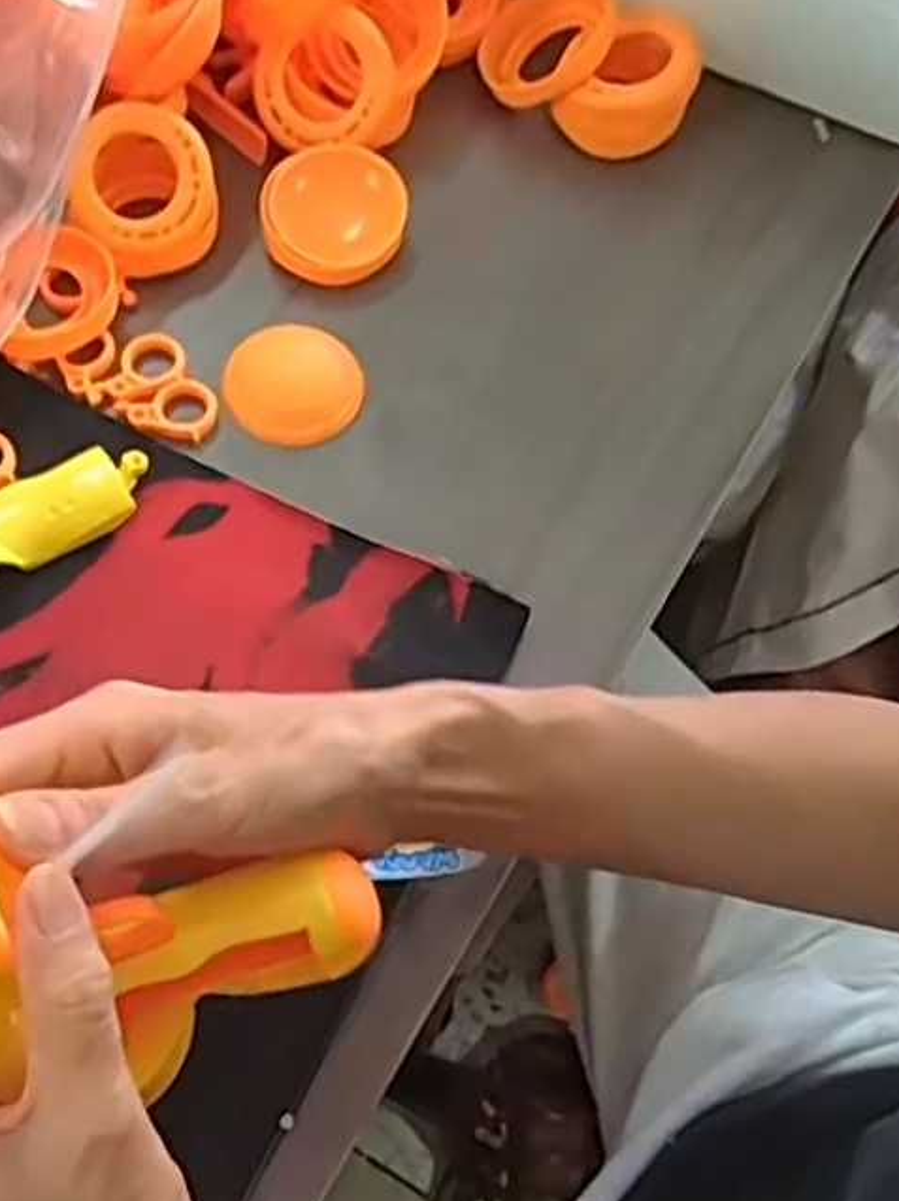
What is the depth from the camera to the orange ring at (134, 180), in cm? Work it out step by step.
Opposite edges: (143, 102), (143, 280)
True size across the view: about 7.3 cm
Size in the image = 280 - 102 = 178 px
Focal length: about 1150 px
Depth = focal length * true size / size in the image = 1150 * 7.3 / 178 = 47.2 cm
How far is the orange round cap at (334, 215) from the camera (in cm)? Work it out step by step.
Opposite edges: (259, 213), (409, 213)
True size across the view: about 6.2 cm
Size in the image = 409 - 259 = 150 px
Depth = focal length * true size / size in the image = 1150 * 6.2 / 150 = 47.5 cm
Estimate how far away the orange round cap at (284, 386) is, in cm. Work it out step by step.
Opposite edges: (220, 385), (366, 385)
True size across the view: about 5.7 cm
Size in the image = 366 - 220 = 146 px
Depth = focal length * true size / size in the image = 1150 * 5.7 / 146 = 44.9 cm
